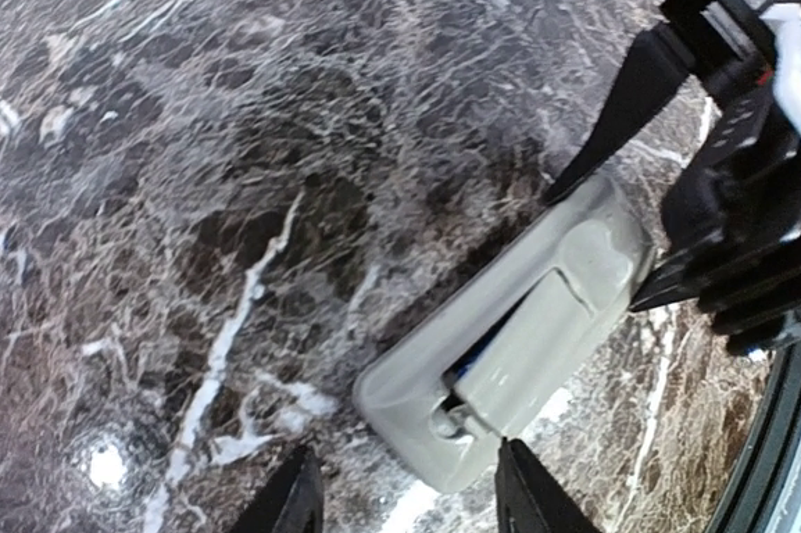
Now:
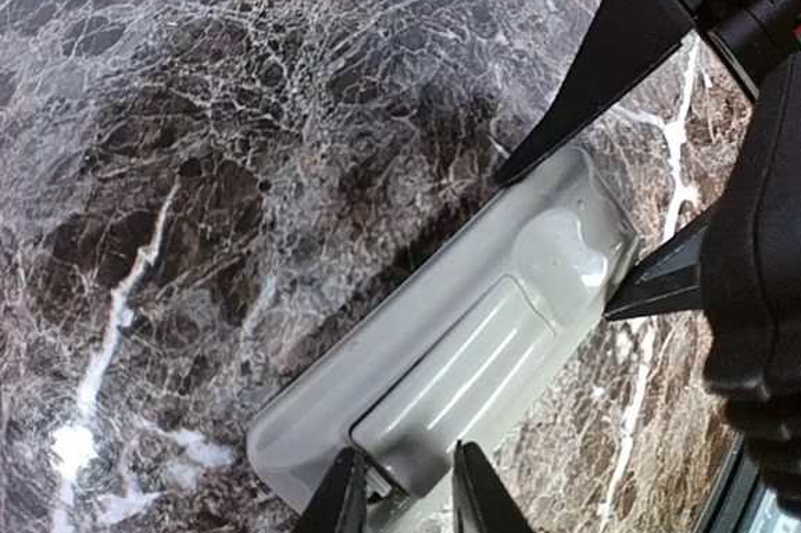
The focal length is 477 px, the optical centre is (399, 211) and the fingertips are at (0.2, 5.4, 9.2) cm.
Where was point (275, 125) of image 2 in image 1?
[377, 152]
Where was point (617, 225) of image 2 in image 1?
[638, 236]
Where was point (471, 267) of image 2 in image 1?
[529, 260]
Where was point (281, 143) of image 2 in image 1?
[382, 166]
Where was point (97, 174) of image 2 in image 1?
[237, 180]
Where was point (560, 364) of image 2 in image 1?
[595, 345]
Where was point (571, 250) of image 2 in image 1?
[602, 252]
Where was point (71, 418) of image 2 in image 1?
[201, 371]
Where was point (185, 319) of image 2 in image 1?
[305, 295]
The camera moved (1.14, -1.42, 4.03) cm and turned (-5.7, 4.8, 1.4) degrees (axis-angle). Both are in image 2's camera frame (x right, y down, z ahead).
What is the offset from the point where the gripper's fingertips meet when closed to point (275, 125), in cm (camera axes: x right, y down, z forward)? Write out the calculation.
Same point in image 1: (377, 152)
Lens distortion: small
Without the rotation = (377, 152) rotated by (5.7, -4.8, -1.4) degrees = (334, 103)
Shift in x = 334 - 275 = 59 px
Pixels from centre = 334 - 399 = -65 px
Depth = (focal length × move right - pixels from centre × move ahead) / shift = (477 × 1.14 - (-65) × 4.03) / 59 = (543.78 - (-261.95)) / 59 = 805.73 / 59 = 13.7 cm
Right of the camera = (x - centre x) × depth / focal length = (275 - 399) × 13.7 / 477 = -3.6 cm
Down from the camera = (y - centre y) × depth / focal length = (125 - 211) × 13.7 / 477 = -2.5 cm
Offset = (right, down, depth) - fingertips = (-3.6, -2.5, 13.7) - (0.2, 5.4, 9.2) = (-3.8, -7.9, 4.5) cm
If I closed now, would that point be between the fingertips? no
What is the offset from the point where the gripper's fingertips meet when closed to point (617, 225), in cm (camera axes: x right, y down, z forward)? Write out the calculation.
Same point in image 1: (638, 236)
Lens distortion: large, but it mostly cancels out here
Without the rotation = (638, 236) rotated by (5.7, -4.8, -1.4) degrees = (590, 183)
Shift in y = 183 - 225 = -42 px
Pixels from centre = 183 - 211 = -28 px
Depth = (focal length × move down - pixels from centre × move ahead) / shift = (477 × (-1.42) - (-28) × 4.03) / (-42) = (-677.34 - (-112.84)) / (-42) = -564.5 / (-42) = 13.4 cm
Right of the camera ≈ 6.6 cm
Down from the camera ≈ 0.4 cm
Offset = (right, down, depth) - fingertips = (6.6, 0.4, 13.4) - (0.2, 5.4, 9.2) = (6.4, -5.0, 4.2) cm
If I closed now, would that point be between the fingertips? no
